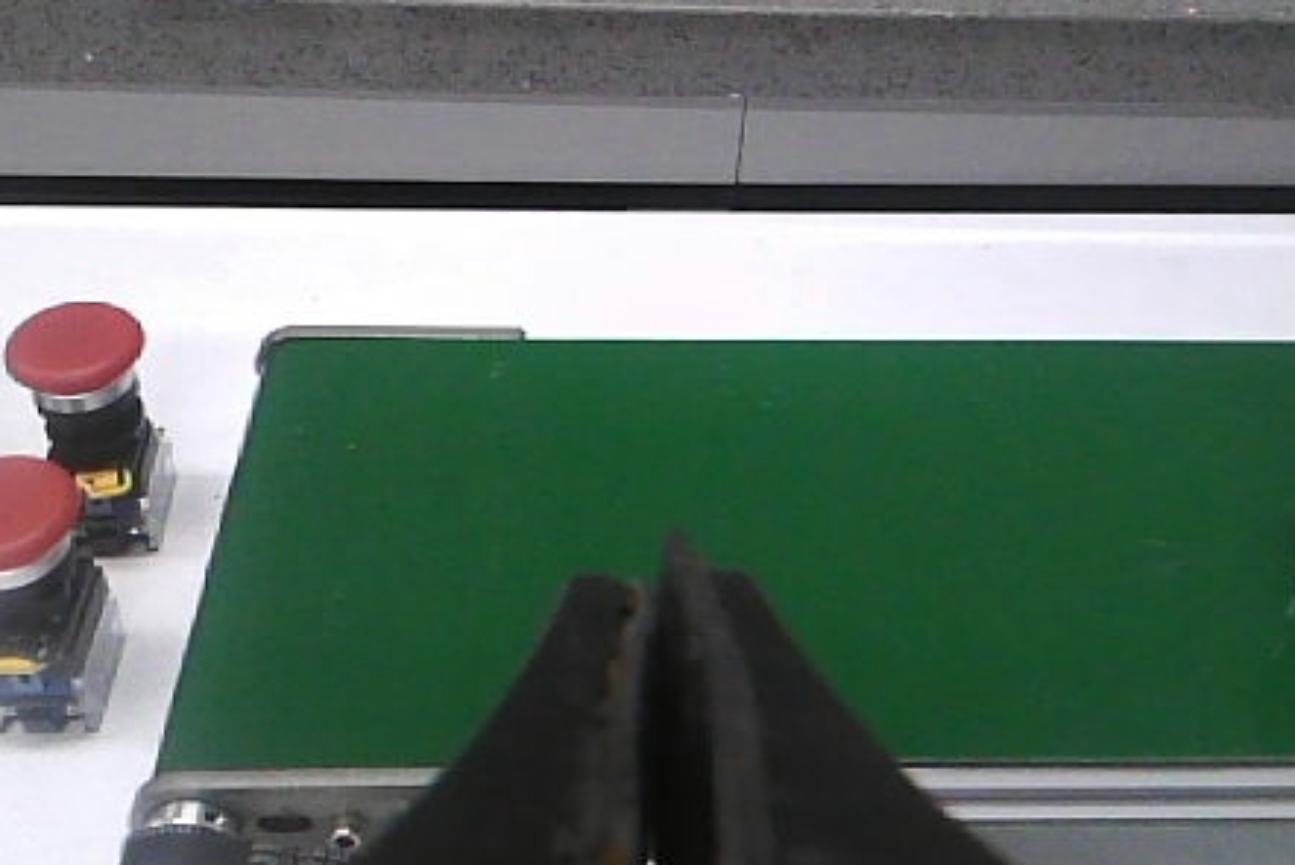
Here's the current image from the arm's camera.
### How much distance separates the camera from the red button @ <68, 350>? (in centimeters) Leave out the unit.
41.3

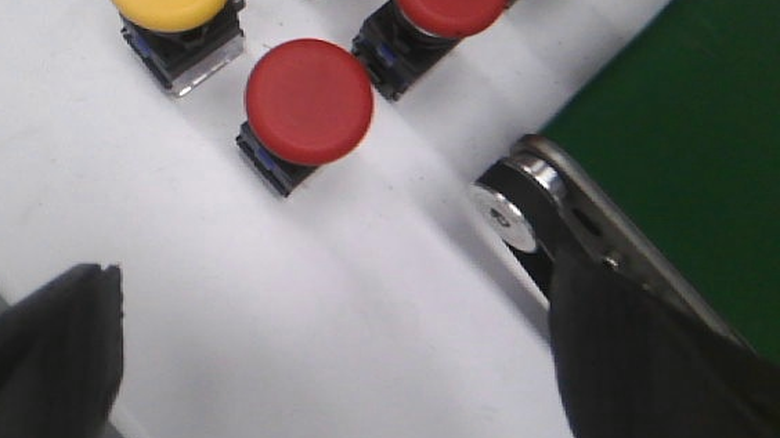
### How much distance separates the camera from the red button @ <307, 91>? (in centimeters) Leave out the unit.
19.9

